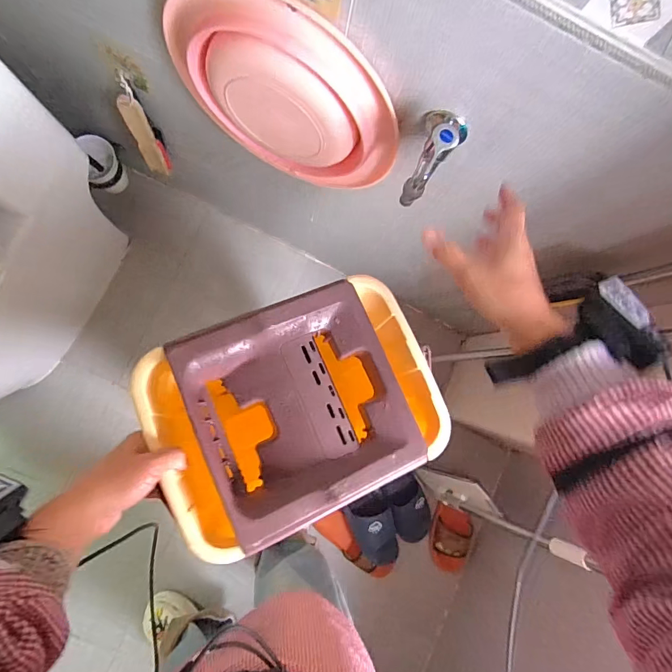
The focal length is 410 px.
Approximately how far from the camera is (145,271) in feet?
3.524

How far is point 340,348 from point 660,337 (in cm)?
28.0

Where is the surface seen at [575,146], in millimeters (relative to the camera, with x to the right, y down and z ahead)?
(234, -185, 397)

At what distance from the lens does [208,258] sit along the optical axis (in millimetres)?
1100

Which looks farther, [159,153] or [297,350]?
[159,153]

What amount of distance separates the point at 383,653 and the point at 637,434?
1.252 m

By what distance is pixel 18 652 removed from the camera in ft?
0.817

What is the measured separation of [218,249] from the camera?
3.595 ft

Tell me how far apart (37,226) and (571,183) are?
0.821 metres

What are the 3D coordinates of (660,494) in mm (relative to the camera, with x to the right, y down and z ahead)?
(191, 93, 240)

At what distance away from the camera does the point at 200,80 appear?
49.2 cm

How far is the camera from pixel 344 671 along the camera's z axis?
0.517 m

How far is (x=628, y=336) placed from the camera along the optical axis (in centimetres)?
30.0

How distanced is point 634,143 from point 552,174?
8.6cm

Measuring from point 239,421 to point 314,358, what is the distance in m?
0.369

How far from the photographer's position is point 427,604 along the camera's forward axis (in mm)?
1181

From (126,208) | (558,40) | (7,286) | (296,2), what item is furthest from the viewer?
(126,208)

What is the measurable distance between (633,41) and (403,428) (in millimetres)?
364

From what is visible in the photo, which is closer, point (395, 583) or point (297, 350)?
point (297, 350)

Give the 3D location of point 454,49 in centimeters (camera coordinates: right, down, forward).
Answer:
(10.4, -25.2, 35.8)

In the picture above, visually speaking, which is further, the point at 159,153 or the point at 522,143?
the point at 159,153

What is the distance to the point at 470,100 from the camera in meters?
0.397

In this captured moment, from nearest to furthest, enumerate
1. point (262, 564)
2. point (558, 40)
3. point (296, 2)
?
point (558, 40) → point (296, 2) → point (262, 564)
